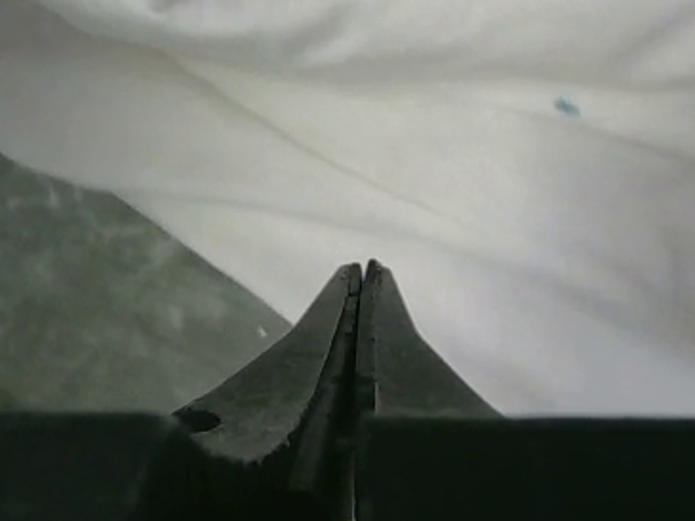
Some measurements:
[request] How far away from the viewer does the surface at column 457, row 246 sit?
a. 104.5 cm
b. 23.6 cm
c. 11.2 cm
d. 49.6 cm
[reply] b. 23.6 cm
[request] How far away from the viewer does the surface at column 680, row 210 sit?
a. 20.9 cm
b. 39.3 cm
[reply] a. 20.9 cm
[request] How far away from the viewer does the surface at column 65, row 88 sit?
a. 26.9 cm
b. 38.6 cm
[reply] a. 26.9 cm
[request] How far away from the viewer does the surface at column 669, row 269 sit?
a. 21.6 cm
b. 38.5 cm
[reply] a. 21.6 cm
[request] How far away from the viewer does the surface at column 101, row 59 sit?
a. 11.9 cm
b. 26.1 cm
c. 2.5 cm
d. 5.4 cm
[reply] b. 26.1 cm
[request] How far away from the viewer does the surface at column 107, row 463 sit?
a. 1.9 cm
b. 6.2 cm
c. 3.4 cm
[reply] c. 3.4 cm
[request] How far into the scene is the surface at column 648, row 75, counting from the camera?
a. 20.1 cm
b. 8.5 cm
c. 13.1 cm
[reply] a. 20.1 cm
